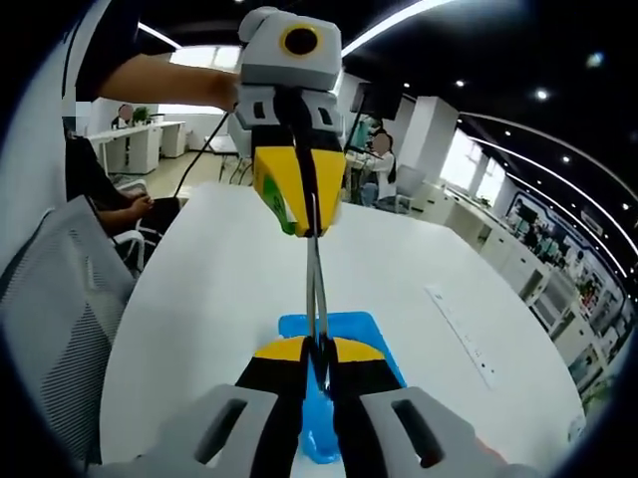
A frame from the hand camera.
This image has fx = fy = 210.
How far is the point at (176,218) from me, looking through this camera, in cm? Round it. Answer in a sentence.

It's roughly 40cm from the lens.

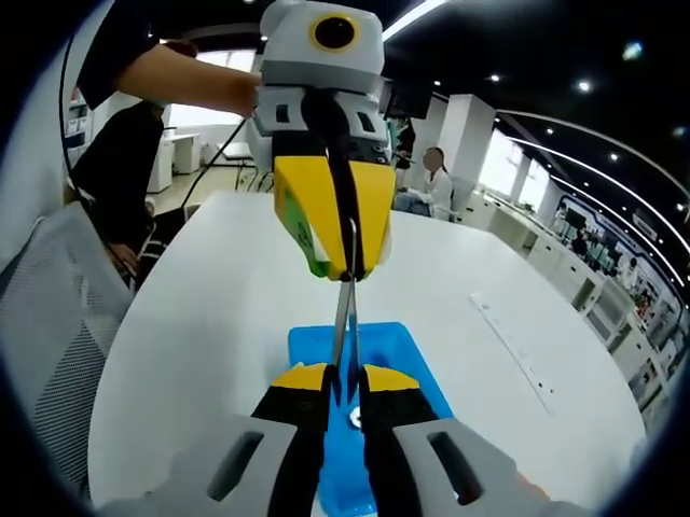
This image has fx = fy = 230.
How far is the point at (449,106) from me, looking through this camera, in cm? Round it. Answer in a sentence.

It's roughly 325cm from the lens.

